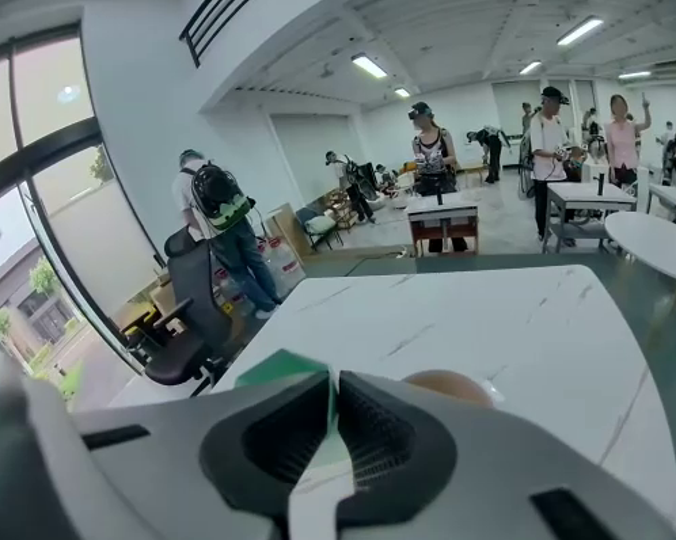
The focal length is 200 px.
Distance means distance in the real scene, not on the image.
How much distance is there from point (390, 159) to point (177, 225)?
5.446 m

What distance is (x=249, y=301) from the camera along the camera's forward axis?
6.664ft

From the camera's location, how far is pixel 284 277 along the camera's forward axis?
7.136 feet

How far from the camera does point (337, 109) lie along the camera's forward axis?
4506 mm

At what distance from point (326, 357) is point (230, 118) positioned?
3.448 metres

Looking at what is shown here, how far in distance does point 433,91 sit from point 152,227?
637.5cm

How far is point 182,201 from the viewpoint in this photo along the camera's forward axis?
1287 mm

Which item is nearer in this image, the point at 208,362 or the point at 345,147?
the point at 208,362

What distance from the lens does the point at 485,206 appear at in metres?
2.988

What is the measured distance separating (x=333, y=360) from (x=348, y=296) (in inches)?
6.67

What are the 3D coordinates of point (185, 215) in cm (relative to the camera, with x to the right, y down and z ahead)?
(-117.7, -42.6, 134.0)

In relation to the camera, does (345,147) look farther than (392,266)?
Yes

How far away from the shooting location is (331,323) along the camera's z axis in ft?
1.344

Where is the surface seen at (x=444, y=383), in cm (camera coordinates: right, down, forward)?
(9.2, 9.8, 15.2)

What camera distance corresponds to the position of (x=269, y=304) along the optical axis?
1.839m

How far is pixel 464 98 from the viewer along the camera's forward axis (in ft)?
12.099

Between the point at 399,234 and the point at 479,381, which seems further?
the point at 399,234

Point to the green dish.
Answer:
[276,368]
